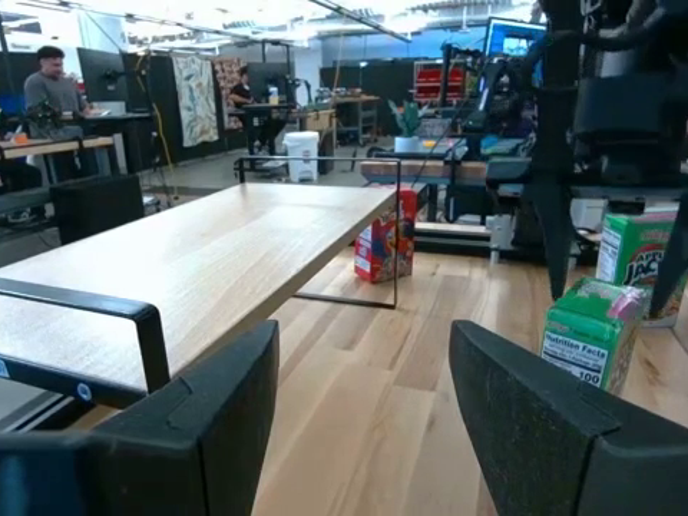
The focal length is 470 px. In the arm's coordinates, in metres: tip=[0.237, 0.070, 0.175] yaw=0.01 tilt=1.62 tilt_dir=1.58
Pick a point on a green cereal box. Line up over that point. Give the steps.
Green cereal box: pixel (594, 316)
Where the gripper would land: (374, 511)
Error right in the image ≈ 0.143 m
Error up in the image ≈ 0.153 m
Image right, in the arm's axes = (cos(yaw), sin(yaw)) = (cos(0.01), sin(0.01)) = (1.000, 0.010)
Image up, in the arm's axes = (-sin(yaw), cos(yaw)) = (-0.010, 1.000)
Move = error right × image right + error up × image up = 0.143 × (1.000, 0.010) + 0.153 × (-0.010, 1.000) = (0.141, 0.154) m
Target = tip + move = (0.237, 0.070) + (0.141, 0.154) = (0.378, 0.224) m
Length of the move = √(0.141² + 0.154²) = 0.209 m
Lined up to begin with (within 0.02 m)? 0.209 ≥ 0.02, so no
